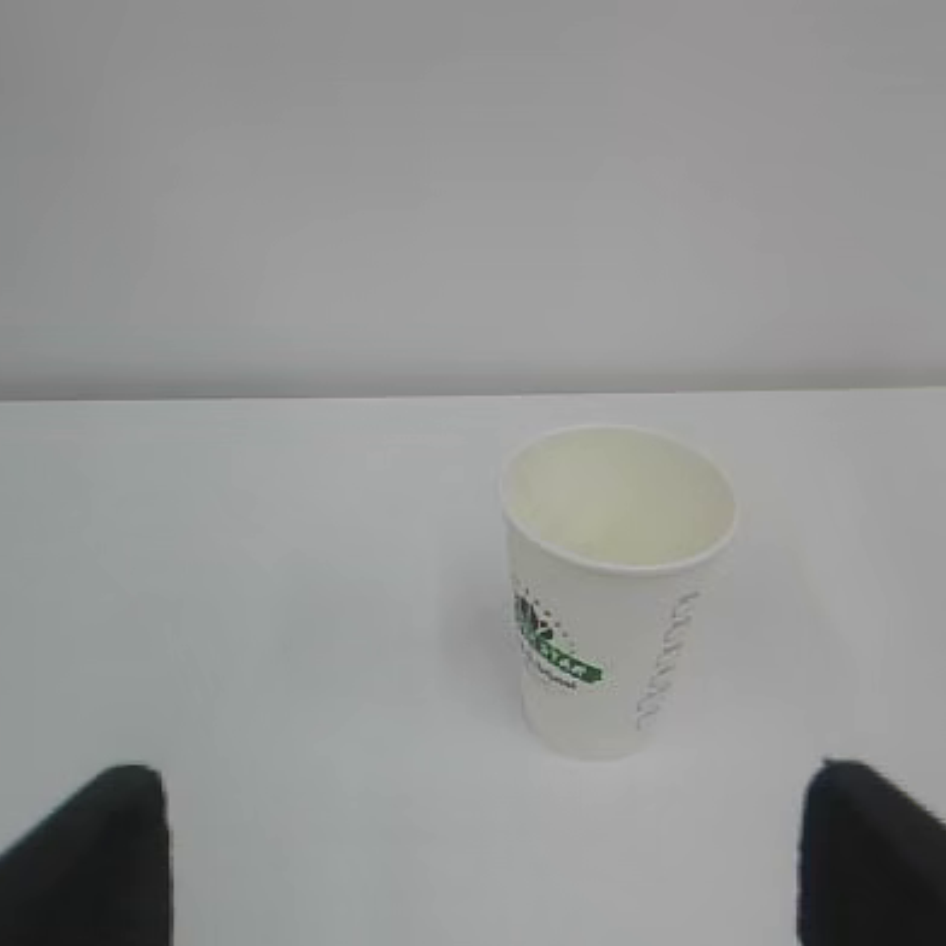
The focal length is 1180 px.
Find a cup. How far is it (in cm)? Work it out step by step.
Position in the image: (621, 517)
Edge pixels: (611, 426), (644, 740)
Apparent size = √((644 - 611)² + (740 - 426)²) = 316 px
Actual size ≈ 12.6 cm
Distance = focal length · actual size / apparent size = 1180 · 12.6 / 316 = 47.1 cm
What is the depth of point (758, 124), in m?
0.60
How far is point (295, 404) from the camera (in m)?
0.68
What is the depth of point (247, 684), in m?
0.51
